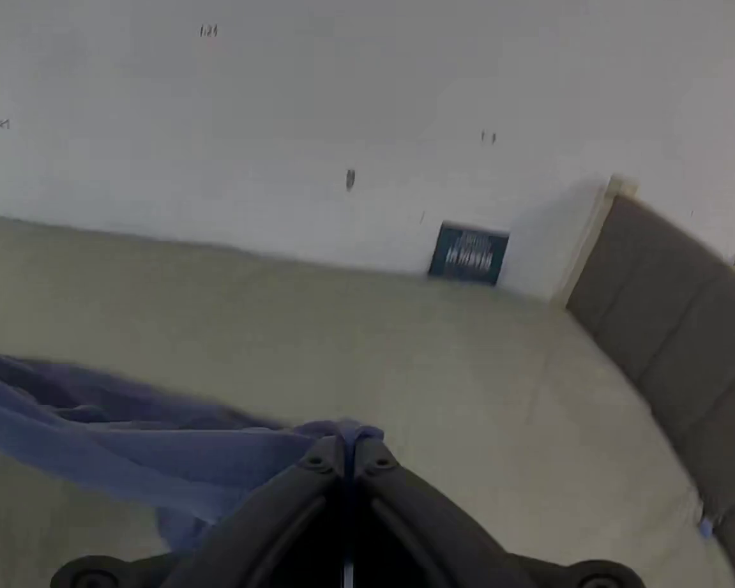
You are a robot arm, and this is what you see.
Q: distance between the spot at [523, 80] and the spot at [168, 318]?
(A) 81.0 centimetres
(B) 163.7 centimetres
A
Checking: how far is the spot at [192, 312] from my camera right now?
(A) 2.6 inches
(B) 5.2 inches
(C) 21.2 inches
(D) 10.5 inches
C
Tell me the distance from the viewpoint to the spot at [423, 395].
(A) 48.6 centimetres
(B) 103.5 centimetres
A
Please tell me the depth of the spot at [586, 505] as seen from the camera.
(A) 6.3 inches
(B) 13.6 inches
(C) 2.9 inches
B
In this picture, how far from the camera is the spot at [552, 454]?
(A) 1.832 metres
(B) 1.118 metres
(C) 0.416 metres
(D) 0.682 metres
C
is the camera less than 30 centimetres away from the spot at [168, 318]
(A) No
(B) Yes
A
